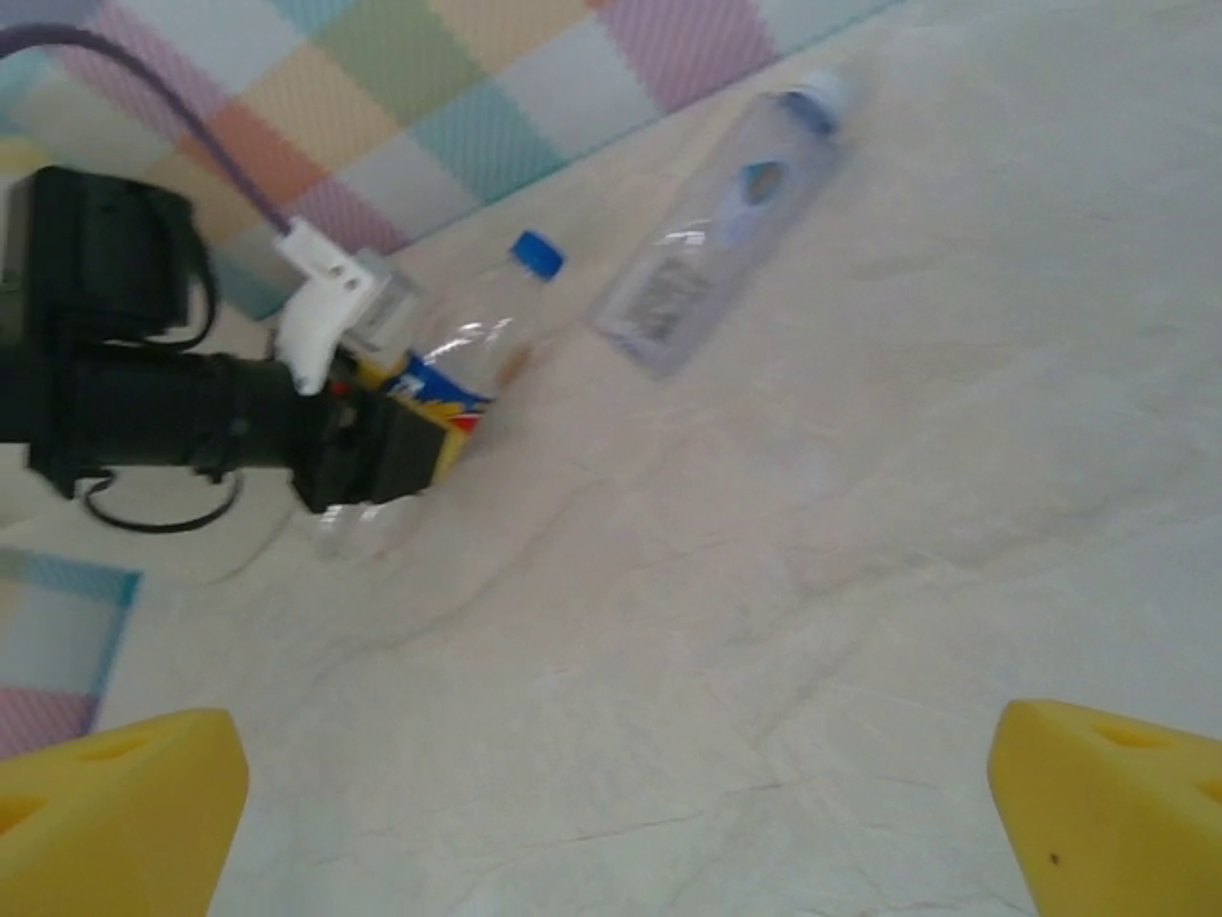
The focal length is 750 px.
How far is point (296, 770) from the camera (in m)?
0.477
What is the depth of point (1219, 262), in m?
0.288
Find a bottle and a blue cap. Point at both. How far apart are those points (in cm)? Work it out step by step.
Bottle: pixel (778, 153), depth ≈ 39.7 cm
Blue cap: pixel (531, 249), depth ≈ 42.7 cm
Difference across the image ≈ 14.0 cm
Depth difference = 42.7 - 39.7 = 3.0 cm
Distance = sqrt(difference across the image^2 + depth difference^2) = sqrt(14.0^2 + 3.0^2) = 14.3 cm
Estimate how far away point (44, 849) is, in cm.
6.3
